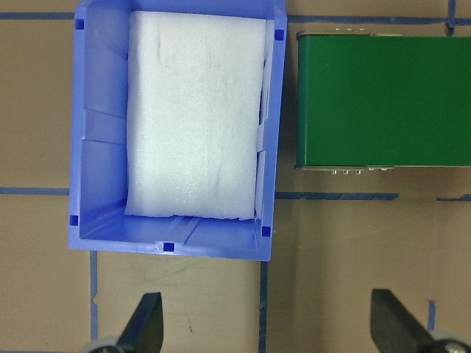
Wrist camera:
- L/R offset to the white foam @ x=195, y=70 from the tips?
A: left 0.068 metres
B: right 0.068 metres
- A
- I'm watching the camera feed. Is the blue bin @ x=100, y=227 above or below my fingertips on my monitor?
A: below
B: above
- B
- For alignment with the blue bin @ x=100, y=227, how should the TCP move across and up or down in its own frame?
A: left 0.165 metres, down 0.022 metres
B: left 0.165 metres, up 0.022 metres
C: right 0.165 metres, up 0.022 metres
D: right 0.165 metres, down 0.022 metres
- A
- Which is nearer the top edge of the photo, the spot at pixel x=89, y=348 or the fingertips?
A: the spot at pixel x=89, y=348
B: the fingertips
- B
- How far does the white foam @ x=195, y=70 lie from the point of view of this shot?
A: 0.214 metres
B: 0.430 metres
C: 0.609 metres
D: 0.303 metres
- B
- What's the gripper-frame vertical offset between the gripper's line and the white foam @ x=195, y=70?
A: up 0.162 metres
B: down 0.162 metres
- A
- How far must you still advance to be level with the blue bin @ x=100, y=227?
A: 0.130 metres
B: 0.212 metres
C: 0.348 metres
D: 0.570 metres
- B
